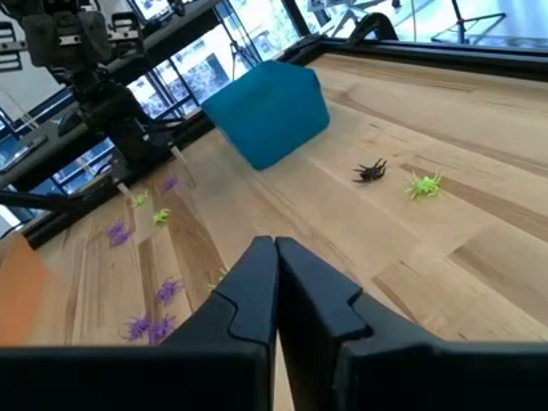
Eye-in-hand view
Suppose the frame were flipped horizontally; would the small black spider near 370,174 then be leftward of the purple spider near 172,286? Yes.
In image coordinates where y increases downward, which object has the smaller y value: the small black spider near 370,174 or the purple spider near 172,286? The small black spider.
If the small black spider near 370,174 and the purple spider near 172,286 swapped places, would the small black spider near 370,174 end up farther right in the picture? No.
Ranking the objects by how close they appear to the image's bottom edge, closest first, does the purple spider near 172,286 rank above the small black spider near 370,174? Yes.
